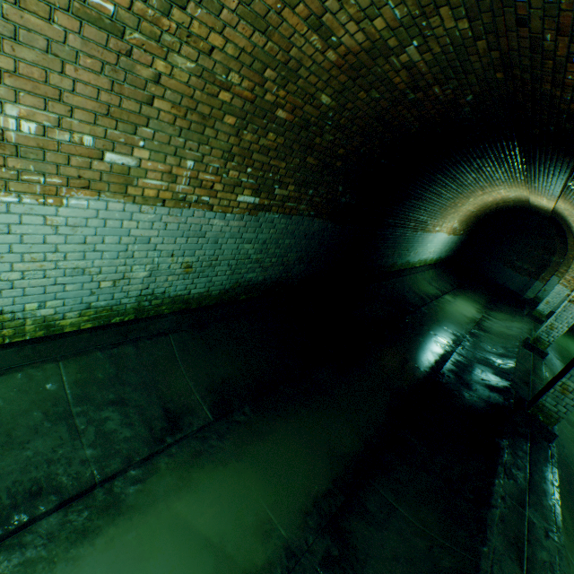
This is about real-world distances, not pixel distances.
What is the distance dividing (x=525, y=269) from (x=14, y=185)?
21737mm

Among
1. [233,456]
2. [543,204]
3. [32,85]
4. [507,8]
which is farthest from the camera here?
[543,204]

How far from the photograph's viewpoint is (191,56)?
7.63 feet

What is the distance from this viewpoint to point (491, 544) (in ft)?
10.3

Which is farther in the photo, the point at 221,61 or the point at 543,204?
the point at 543,204

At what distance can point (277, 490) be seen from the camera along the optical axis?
3285mm

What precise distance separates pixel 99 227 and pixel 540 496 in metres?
6.53

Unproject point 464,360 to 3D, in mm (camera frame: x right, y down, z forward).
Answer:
(4694, 1961, 7605)

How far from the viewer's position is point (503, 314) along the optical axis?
13141 millimetres

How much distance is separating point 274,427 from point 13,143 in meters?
3.98

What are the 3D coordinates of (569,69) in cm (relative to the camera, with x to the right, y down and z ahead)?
(244, -188, 247)

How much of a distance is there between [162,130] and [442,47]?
285 centimetres

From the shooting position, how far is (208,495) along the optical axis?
2.99m

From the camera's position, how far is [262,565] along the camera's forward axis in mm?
2670

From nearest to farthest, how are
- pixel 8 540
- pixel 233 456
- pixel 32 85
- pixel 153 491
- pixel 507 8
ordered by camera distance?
pixel 32 85, pixel 507 8, pixel 8 540, pixel 153 491, pixel 233 456

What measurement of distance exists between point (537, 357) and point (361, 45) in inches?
409

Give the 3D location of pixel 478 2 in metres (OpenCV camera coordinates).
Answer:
(1.51, -2.24, 2.26)

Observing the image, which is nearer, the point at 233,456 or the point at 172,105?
the point at 172,105

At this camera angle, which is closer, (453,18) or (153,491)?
(453,18)

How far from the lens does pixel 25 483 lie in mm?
2455

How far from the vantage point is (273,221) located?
14.9 ft

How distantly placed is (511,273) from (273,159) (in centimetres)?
1926

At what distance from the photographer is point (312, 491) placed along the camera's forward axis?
342 cm
